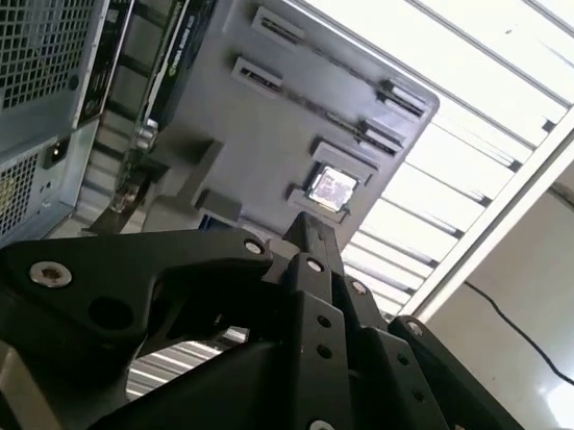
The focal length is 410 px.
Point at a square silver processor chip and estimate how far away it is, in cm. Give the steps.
Location: (331, 191)
Edges: (313, 180), (351, 198)
Span in pixels = √((351 − 313)² + (198 − 180)²) = 42 px
Real span ≈ 3.7 cm
Depth = focal length × real span ÷ span in pixels = 410 × 3.7 ÷ 42 = 36.1 cm
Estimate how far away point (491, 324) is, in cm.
142.5
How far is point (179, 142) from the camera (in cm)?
34.8
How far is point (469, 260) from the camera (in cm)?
41.6
